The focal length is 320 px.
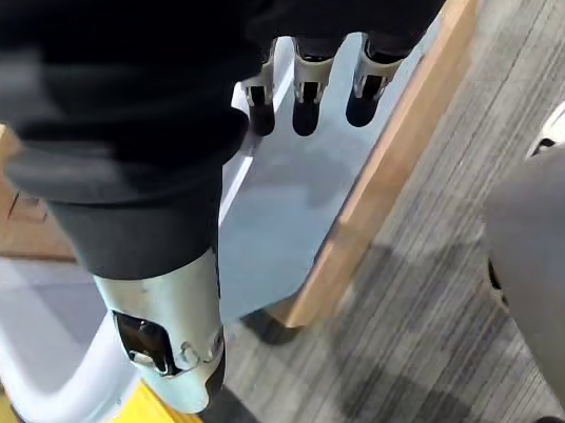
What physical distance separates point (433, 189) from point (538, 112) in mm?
188

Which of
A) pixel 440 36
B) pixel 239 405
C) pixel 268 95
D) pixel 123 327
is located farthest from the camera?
pixel 239 405

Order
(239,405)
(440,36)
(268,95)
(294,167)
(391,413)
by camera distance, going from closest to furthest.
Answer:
(268,95) → (294,167) → (440,36) → (391,413) → (239,405)

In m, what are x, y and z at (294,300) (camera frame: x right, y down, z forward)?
(0.017, 0.122, 0.443)

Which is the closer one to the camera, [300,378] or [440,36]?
[440,36]

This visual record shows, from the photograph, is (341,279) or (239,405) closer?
(341,279)

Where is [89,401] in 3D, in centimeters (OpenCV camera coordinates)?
(-8.9, 8.8, 14.3)

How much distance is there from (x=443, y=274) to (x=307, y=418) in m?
0.357

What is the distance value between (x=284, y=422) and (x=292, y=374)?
0.299 feet

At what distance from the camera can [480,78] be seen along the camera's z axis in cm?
55.8

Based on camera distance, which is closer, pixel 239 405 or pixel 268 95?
pixel 268 95

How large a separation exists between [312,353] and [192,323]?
59.7 cm

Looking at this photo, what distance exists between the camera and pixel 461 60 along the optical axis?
1.727 ft

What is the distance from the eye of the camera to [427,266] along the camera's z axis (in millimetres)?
549

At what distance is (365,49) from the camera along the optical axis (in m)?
0.112

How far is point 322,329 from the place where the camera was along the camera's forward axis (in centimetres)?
60.6

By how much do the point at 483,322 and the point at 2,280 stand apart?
596 millimetres

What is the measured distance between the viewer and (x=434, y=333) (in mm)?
532

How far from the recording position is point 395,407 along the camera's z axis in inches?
21.21

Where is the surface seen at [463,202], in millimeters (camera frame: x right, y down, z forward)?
(295, -15, 542)

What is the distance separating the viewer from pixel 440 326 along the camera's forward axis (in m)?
0.530

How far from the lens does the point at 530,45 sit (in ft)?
1.754

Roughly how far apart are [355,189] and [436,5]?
0.392m
